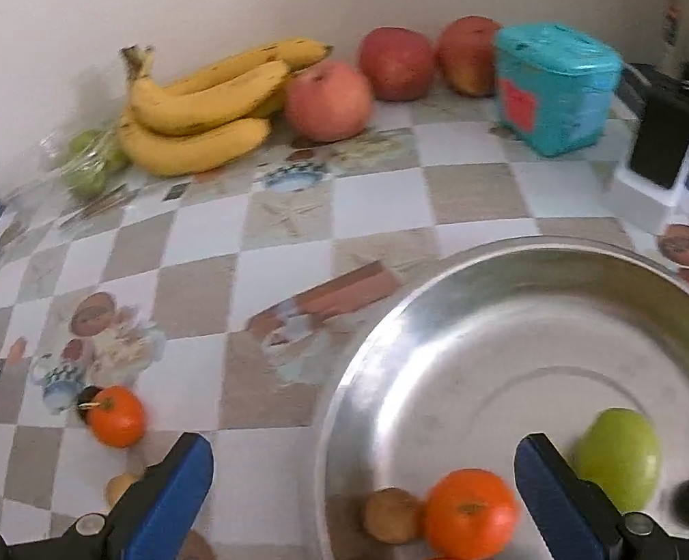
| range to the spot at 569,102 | 0.243 meters |
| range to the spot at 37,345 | 0.286 meters |
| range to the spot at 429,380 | 0.202 meters |
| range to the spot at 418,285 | 0.200 meters |
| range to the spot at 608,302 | 0.195 meters |
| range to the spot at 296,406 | 0.211 meters |
